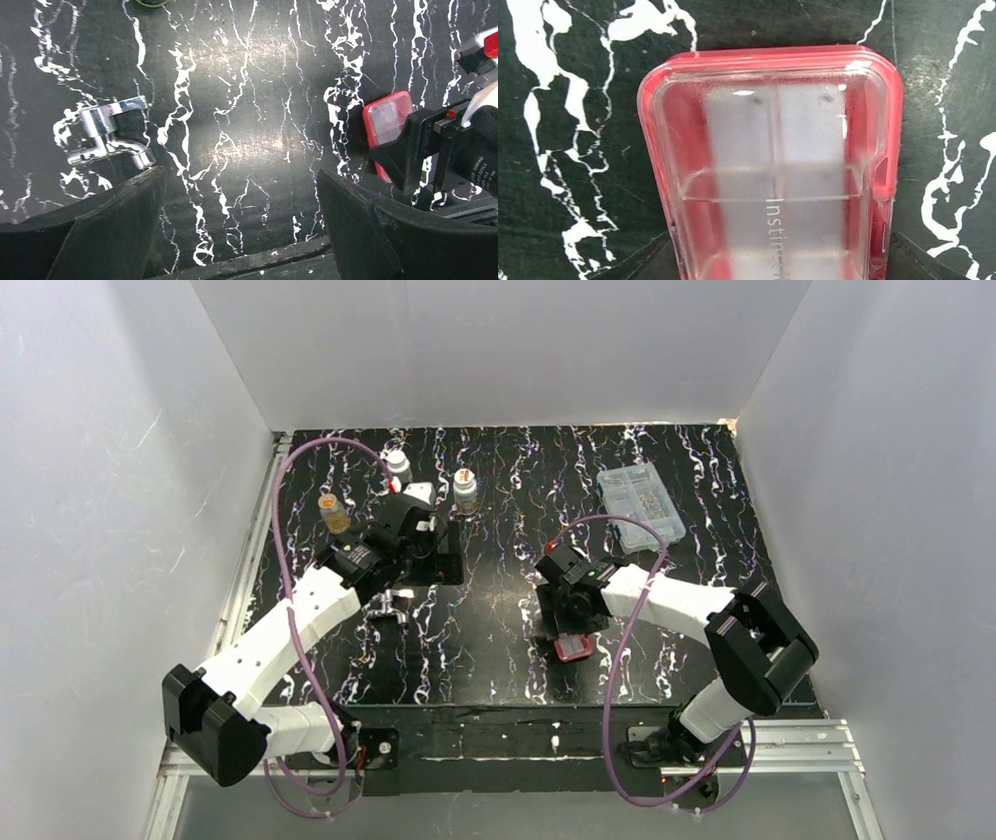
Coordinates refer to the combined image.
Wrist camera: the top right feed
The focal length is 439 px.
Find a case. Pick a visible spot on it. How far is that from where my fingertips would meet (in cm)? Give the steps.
Where the fingertips would meet: pixel (783, 240), depth ~ 14.9 cm
Case: pixel (773, 200), depth ~ 14.0 cm
Ahead = object depth - fingertip depth = 14.0 - 14.9 = -0.9 cm
Right of the fingertips ~ -0.3 cm
Down from the fingertips ~ -1.4 cm
Distance = sqrt(ahead**2 + right**2 + down**2) = sqrt((-0.9)**2 + (-0.3)**2 + (-1.4)**2) = 1.7 cm
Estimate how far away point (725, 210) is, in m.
0.142
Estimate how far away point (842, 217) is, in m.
0.142
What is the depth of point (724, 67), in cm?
12.0
